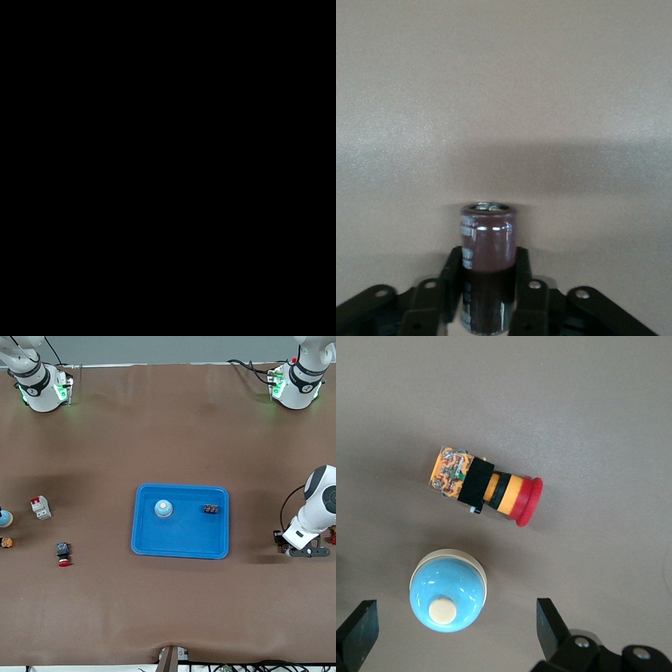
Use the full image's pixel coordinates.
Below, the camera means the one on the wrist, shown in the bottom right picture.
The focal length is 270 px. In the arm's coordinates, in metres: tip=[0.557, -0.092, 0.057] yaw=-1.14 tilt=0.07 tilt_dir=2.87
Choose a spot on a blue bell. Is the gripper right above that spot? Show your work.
Blue bell: at (448, 591)
Going straight down, the gripper lands at: (461, 578)
Offset right in the image: about -0.009 m
Offset up in the image: about -0.008 m
Image right, in the arm's axes = (cos(yaw), sin(yaw)) = (cos(-1.14), sin(-1.14)) = (0.418, -0.909)
Image up, in the arm's axes = (-sin(yaw), cos(yaw)) = (0.909, 0.418)
Move = offset right * image right + offset up * image up = -0.009 * (0.418, -0.909) + (-0.008) * (0.909, 0.418) = (-0.011, 0.005) m
New position = tip + move = (0.557, -0.092) + (-0.011, 0.005) = (0.546, -0.087) m
Length of the move = sqrt((-0.011)^2 + 0.005^2) = 0.012 m
Lined up (within 0.02 m)? 0.012 < 0.02, so yes
